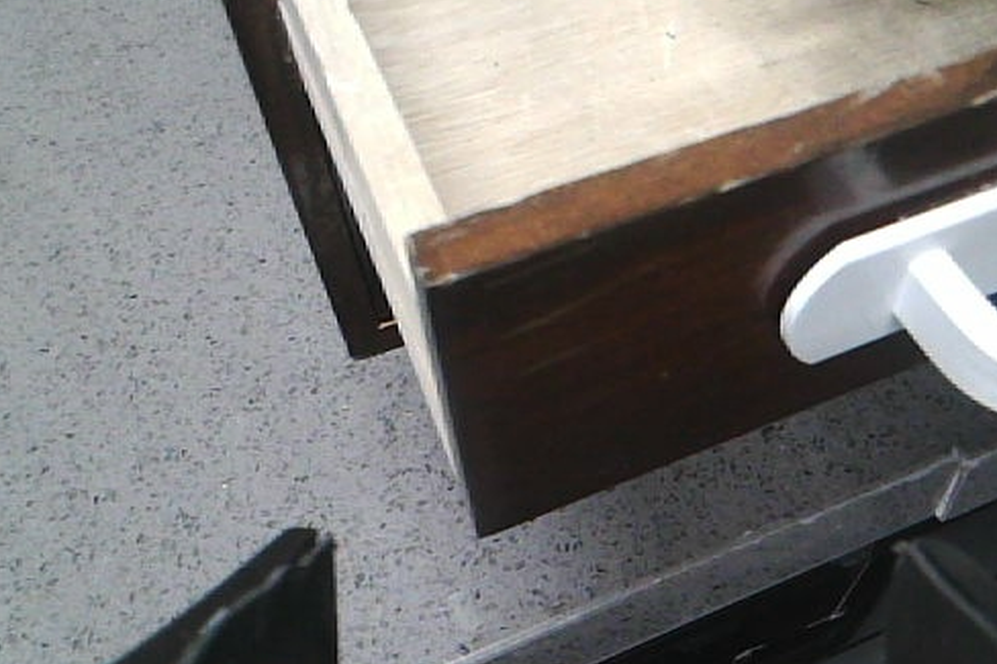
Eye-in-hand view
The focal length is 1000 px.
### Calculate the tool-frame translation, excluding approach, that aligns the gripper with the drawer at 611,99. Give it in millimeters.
right 2 mm, up 32 mm

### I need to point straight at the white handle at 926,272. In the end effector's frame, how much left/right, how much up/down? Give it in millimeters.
right 50 mm, up 23 mm

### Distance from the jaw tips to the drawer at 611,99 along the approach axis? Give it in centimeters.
18.0 cm

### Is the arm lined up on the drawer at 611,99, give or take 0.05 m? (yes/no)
yes

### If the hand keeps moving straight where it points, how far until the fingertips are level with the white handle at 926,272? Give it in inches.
2.1 in

